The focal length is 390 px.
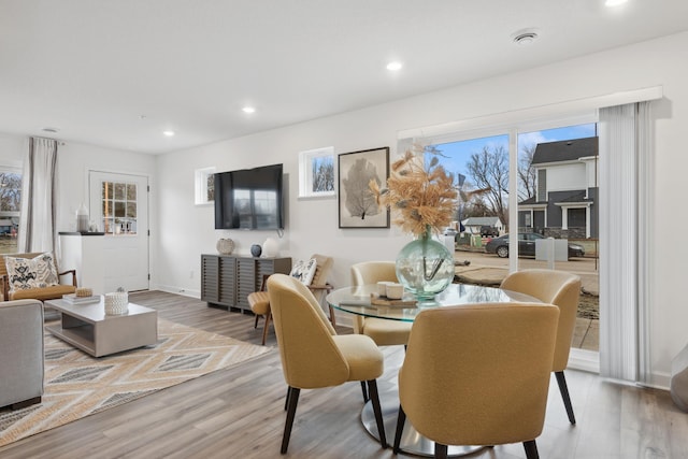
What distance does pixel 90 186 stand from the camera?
20.5ft

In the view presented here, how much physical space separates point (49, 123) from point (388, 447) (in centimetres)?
550

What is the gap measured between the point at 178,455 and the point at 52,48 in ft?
9.71

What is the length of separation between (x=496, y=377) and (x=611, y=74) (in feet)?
8.97

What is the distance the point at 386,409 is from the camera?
2449 millimetres

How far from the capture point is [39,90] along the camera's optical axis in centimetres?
375

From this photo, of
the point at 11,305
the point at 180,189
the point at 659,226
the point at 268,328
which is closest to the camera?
the point at 11,305

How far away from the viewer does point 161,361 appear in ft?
10.8

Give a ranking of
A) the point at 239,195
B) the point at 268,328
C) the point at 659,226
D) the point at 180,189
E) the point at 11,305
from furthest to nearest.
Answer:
the point at 180,189 > the point at 239,195 > the point at 268,328 > the point at 659,226 > the point at 11,305

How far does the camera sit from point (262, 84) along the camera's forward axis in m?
3.62

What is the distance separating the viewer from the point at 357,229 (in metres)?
4.39

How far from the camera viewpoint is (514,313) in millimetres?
1346

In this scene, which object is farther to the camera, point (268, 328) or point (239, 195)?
point (239, 195)

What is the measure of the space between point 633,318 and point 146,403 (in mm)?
3452

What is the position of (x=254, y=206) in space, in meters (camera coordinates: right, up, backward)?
(-1.23, 0.31, -5.32)

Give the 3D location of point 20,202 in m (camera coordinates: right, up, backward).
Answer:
(-4.61, 0.38, -5.52)

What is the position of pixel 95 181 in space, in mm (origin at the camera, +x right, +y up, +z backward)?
(-4067, 791, -6316)

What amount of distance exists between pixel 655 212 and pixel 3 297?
21.1ft

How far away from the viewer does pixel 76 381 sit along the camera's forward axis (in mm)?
2895

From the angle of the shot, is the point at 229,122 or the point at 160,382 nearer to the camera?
the point at 160,382

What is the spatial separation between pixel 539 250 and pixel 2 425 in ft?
13.1

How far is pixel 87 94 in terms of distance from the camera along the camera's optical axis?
387 cm
